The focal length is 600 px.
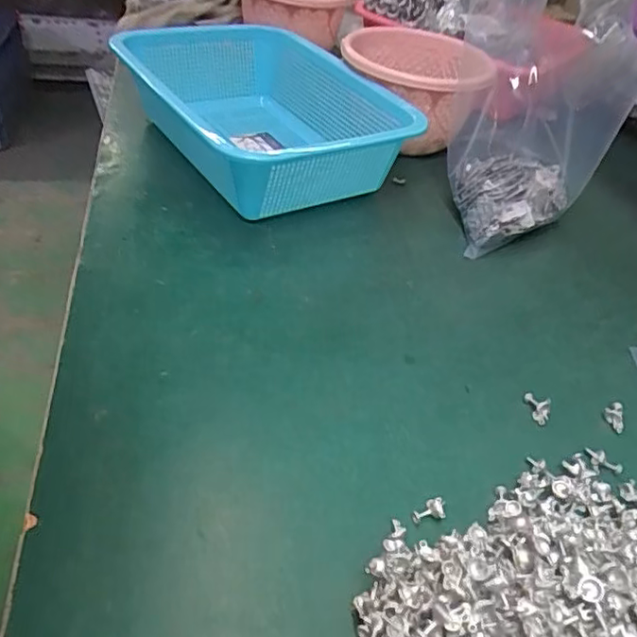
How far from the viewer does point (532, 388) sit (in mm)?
375

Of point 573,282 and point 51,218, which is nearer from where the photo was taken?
point 573,282

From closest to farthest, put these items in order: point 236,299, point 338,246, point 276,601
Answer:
point 276,601 → point 236,299 → point 338,246

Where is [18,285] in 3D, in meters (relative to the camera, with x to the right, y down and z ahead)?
(-0.657, -0.071, 1.303)

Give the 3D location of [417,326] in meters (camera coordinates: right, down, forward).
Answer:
(0.067, 0.005, 0.405)

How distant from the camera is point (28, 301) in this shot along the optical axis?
1266 millimetres

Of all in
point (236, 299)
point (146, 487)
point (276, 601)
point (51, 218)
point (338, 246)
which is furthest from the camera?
point (51, 218)

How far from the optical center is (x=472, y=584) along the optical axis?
0.235 meters

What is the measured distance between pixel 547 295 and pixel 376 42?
28.4 cm

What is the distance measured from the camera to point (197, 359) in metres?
0.356

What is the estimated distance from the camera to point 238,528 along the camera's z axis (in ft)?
0.929

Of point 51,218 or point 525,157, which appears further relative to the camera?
point 51,218

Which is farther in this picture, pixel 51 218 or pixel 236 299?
pixel 51 218

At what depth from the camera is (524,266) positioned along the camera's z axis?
47.4 centimetres

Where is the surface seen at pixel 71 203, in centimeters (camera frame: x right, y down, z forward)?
(-58.4, -27.1, 140.6)

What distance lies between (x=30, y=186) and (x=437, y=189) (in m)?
1.264

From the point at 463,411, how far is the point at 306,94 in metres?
0.354

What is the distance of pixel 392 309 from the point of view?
1.353ft

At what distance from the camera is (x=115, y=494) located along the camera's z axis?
28.7cm

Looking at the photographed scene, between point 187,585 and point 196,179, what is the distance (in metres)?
0.341

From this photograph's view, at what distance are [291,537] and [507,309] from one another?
0.782 ft

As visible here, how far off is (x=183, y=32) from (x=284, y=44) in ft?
0.284

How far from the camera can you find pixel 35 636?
0.237 meters
